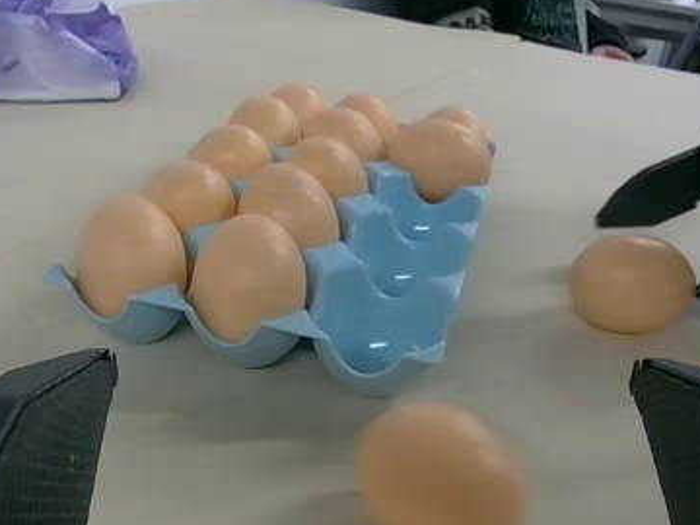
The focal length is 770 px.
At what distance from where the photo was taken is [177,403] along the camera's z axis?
25.6 cm

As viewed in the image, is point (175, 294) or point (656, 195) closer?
point (175, 294)

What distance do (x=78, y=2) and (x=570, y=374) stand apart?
43.6 cm

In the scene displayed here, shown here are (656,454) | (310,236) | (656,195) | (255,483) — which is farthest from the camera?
(656,195)

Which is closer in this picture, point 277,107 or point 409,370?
point 409,370

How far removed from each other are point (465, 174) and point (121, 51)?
1.000 ft

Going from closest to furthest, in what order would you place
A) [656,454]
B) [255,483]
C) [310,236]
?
[656,454]
[255,483]
[310,236]

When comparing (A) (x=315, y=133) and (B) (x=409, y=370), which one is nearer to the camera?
(B) (x=409, y=370)

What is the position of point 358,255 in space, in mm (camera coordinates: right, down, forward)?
(3, -2, 310)

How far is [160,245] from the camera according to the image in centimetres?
27.6

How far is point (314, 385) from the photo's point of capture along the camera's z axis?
0.27 metres

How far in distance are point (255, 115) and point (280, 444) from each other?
0.21m

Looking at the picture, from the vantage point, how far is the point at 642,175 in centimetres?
39.5

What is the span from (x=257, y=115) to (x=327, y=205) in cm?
12.1

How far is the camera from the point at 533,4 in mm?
1255

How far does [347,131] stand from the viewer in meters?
0.40

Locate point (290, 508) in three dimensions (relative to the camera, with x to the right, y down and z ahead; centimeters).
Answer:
(-1.7, 7.0, 21.3)

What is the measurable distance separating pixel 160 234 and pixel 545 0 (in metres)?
1.14

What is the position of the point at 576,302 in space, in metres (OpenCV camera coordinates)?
(0.097, 0.018, 0.332)

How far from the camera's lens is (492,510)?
189 millimetres

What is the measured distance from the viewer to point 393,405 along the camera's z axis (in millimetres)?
265

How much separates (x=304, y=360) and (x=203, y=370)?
38 mm

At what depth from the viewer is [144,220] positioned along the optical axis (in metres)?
0.28
